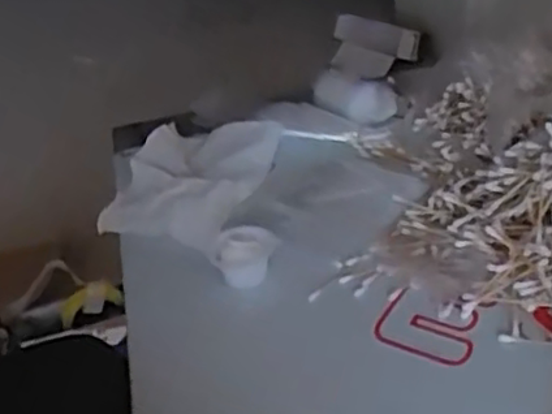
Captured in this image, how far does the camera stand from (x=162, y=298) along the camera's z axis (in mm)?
611

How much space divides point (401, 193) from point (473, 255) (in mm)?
101

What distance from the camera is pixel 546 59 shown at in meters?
0.714

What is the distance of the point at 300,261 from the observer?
622mm

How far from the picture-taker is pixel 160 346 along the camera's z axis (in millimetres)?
569

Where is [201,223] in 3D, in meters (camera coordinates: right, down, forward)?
(-0.064, 0.014, 0.660)

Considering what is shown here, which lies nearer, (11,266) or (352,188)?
(352,188)

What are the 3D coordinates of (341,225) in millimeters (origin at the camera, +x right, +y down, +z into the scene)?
(55, 16, 651)

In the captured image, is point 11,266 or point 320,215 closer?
point 320,215

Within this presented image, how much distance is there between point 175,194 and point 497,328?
1.012 ft

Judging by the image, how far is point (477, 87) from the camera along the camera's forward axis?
2.408 feet

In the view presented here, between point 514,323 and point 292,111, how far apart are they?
34.0 cm

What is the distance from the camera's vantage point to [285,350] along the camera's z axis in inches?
21.92

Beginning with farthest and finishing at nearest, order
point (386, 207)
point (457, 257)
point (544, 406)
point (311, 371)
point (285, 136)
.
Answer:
1. point (285, 136)
2. point (386, 207)
3. point (457, 257)
4. point (311, 371)
5. point (544, 406)

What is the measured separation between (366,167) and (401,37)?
1.320m

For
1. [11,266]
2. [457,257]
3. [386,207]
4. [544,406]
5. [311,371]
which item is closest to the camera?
[544,406]

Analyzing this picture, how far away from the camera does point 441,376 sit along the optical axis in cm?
51.4

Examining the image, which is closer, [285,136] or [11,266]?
[285,136]

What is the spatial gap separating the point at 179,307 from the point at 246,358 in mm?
78

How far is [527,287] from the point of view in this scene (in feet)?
1.805

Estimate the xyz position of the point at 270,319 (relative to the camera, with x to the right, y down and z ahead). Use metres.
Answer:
(-0.004, 0.085, 0.583)

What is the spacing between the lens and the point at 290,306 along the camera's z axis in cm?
58.9

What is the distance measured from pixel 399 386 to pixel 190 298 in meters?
0.183
